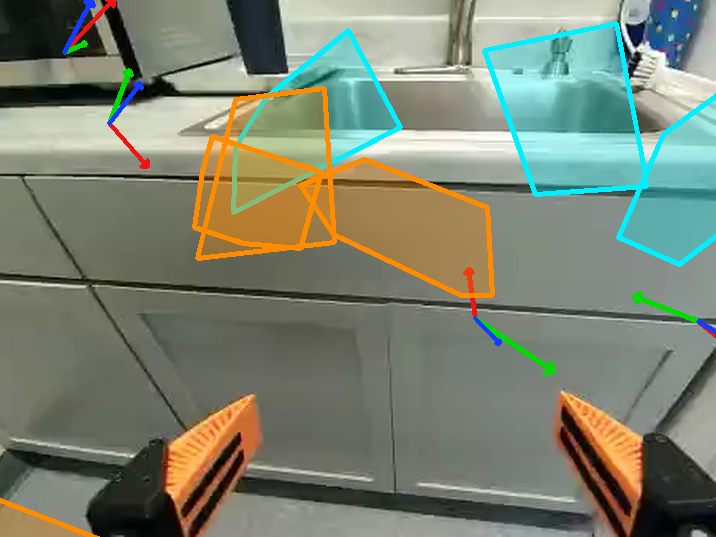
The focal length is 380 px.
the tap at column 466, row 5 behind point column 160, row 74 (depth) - 13.2 cm.
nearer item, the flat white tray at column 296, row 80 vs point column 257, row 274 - Point column 257, row 274.
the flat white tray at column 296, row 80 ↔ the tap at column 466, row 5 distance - 41.1 cm.
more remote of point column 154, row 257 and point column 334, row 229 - Point column 154, row 257.
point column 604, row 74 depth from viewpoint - 77.8 cm.
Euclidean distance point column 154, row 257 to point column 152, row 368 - 27.5 cm.
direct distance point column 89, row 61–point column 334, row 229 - 46.9 cm.
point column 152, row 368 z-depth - 72.3 cm.
